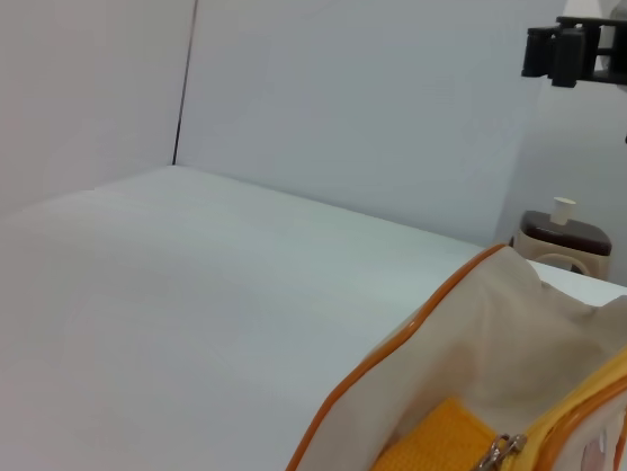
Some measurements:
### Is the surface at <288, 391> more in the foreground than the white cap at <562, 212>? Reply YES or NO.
YES

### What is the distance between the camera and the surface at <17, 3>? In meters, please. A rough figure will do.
About 0.53 meters.

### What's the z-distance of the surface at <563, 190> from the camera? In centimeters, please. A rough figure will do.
249 centimeters from the camera.

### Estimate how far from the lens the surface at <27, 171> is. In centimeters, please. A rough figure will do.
Maybe 60 centimeters.

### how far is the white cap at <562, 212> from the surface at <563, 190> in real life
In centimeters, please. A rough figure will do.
Close to 12 centimeters.

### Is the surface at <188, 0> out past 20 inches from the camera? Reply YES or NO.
YES

